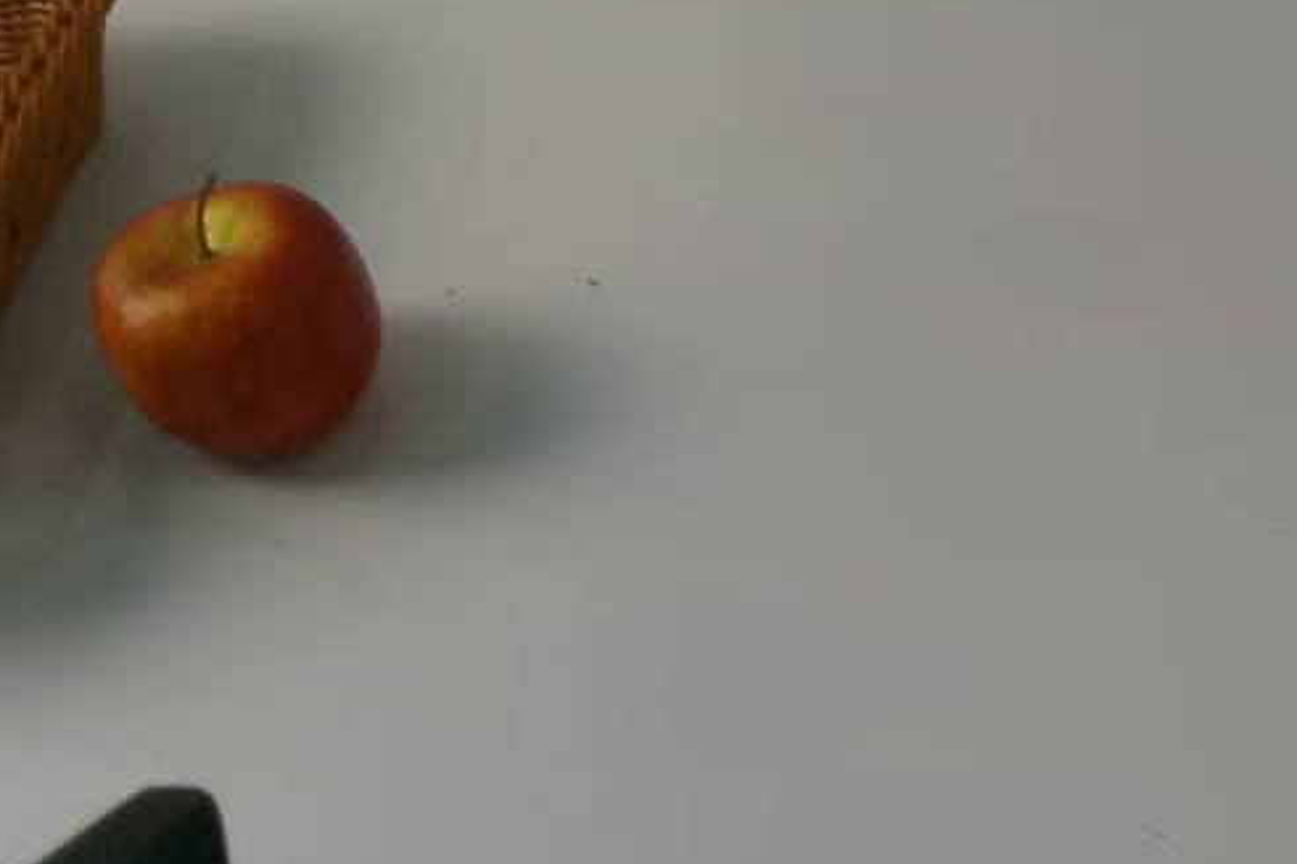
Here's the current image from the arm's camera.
[request] How broad is the apple? Roughly is fine.
[reply] 8 centimetres
[request] From this vantage point, how far off is the apple? Roughly is fine.
[reply] 47 centimetres
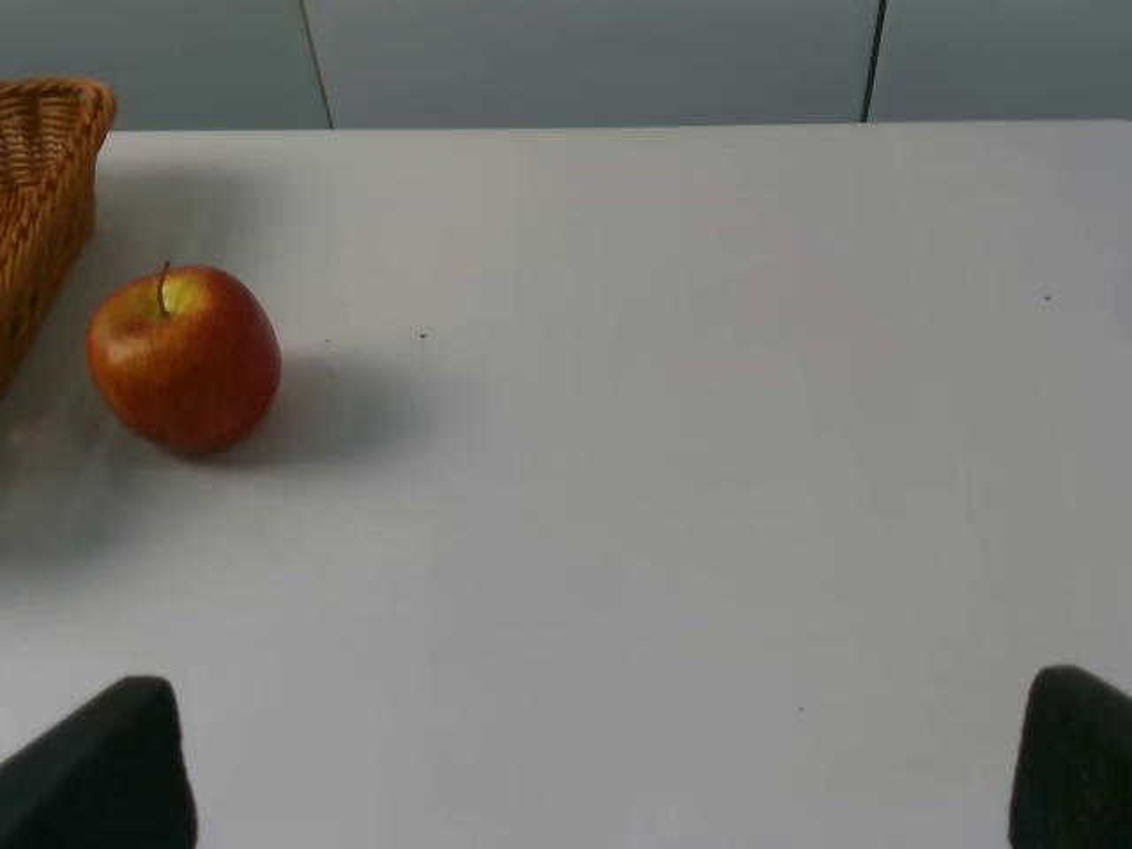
[request] From this vantage point, how far off is the apple? Roughly is fine.
[reply] 47 centimetres
